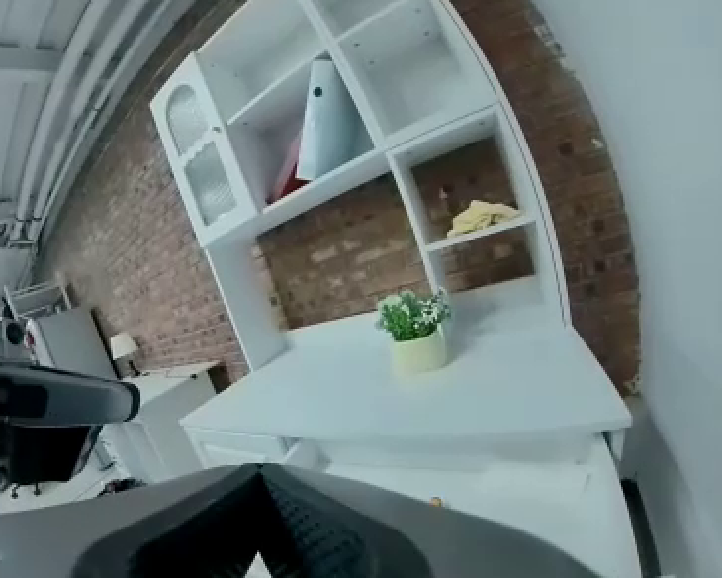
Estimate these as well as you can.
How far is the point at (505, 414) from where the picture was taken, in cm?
45.4 cm
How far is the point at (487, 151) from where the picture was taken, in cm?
93.1 cm
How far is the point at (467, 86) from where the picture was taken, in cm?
82.4 cm
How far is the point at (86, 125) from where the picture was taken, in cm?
129.6 cm
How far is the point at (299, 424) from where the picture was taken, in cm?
58.4 cm
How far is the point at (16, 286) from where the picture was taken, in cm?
254.5 cm
